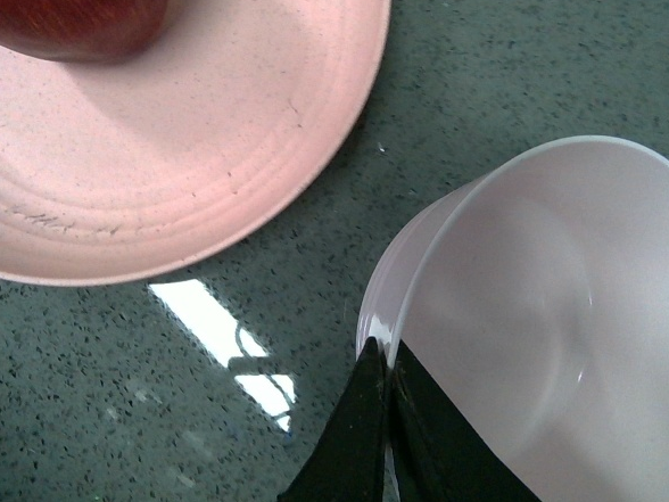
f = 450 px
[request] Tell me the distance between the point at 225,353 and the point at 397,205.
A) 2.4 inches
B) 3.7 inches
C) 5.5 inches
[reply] B) 3.7 inches
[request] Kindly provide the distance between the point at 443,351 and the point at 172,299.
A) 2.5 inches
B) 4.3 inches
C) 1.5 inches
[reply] B) 4.3 inches
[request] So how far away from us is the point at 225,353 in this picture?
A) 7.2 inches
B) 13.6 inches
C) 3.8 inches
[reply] A) 7.2 inches
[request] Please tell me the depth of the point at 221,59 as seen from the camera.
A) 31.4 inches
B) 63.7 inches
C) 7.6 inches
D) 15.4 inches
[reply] C) 7.6 inches
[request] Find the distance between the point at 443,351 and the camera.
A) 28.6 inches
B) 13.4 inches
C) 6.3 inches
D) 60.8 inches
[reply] C) 6.3 inches
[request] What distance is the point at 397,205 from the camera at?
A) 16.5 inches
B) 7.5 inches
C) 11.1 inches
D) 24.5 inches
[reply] B) 7.5 inches
